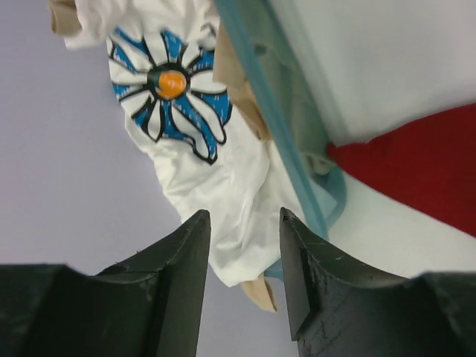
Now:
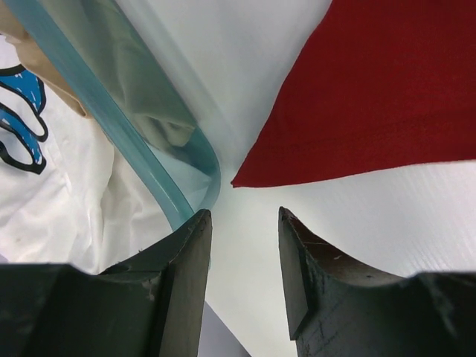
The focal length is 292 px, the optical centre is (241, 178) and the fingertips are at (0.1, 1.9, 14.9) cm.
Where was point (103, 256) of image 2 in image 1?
[246, 236]
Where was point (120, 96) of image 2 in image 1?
[292, 138]
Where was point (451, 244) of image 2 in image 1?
out of view
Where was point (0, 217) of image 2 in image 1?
[184, 189]
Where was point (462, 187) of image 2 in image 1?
out of view
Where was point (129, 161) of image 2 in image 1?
[291, 179]
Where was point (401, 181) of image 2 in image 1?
out of view
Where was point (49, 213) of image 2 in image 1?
[212, 194]
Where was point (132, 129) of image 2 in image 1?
[299, 161]
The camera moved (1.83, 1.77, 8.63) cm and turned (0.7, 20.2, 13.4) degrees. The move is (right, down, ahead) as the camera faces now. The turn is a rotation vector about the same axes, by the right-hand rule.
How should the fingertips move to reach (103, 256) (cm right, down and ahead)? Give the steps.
In image 1: (246, 236)
Lens distortion: small
Corrected for the turn = (246, 236) rotated by (-0.7, -20.2, -13.4) degrees = (155, 252)
Disparity in x = 155 - 103 = 52 px
Pixels from centre = 155 - 241 = -86 px
Depth = (focal length * move right - pixels from centre * move ahead) / disparity = (292 * 1.83 - (-86) * 8.63) / 52 = (534.36 - (-742.18)) / 52 = 1276.54 / 52 = 24.5 cm
Right of the camera: about -11.8 cm
Down from the camera: about 6.6 cm
Offset = (right, down, depth) - fingertips = (-11.8, 6.6, 24.5) - (0.1, 1.9, 14.9) = (-11.9, 4.7, 9.6) cm
Would the fingertips close on that exact spot? no
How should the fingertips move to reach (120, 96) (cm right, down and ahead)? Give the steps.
In image 1: (292, 138)
Lens distortion: small
Corrected for the turn = (292, 138) rotated by (-0.7, -20.2, -13.4) degrees = (179, 143)
Disparity in x = 179 - 120 = 59 px
Pixels from centre = 179 - 241 = -62 px
Depth = (focal length * move right - pixels from centre * move ahead) / disparity = (292 * 1.83 - (-62) * 8.63) / 59 = (534.36 - (-535.06)) / 59 = 1069.42 / 59 = 18.1 cm
Right of the camera: about -7.6 cm
Down from the camera: about -5.2 cm
Offset = (right, down, depth) - fingertips = (-7.6, -5.2, 18.1) - (0.1, 1.9, 14.9) = (-7.7, -7.1, 3.2) cm
Would the fingertips close on that exact spot? no
